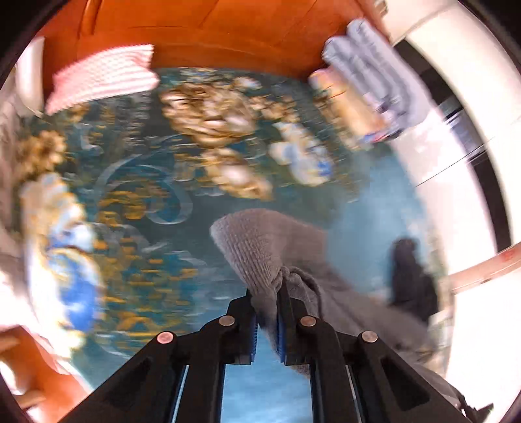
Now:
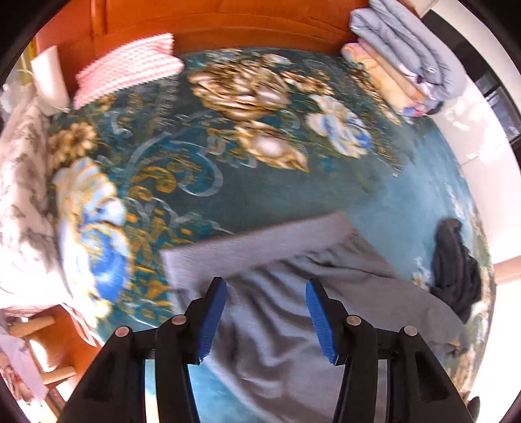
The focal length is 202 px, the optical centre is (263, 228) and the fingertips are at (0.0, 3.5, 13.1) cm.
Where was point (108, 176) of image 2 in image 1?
[76, 196]
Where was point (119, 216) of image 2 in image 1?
[86, 241]
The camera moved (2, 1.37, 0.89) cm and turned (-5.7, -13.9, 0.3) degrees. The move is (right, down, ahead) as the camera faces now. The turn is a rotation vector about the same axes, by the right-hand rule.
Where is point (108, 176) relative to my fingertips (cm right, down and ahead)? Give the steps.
Match in image 1: (76, 196)
Lens distortion: too large to triangulate
Depth by eye ≈ 21.4 cm
Right of the camera ≈ -21.6 cm
Down from the camera ≈ -7.3 cm
From the fingertips = (right, down, depth) - fingertips = (-21.6, -7.3, 21.4) - (0.0, 3.5, 13.1) = (-21.6, -10.8, 8.3) cm
Between the fingers? no
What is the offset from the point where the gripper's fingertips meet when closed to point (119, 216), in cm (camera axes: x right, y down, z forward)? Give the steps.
Match in image 1: (86, 241)
Lens distortion: too large to triangulate
Depth by eye ≈ 20.9 cm
Right of the camera ≈ -18.4 cm
Down from the camera ≈ -1.5 cm
From the fingertips = (right, down, depth) - fingertips = (-18.4, -1.5, 20.9) - (0.0, 3.5, 13.1) = (-18.4, -5.0, 7.8) cm
Between the fingers? no
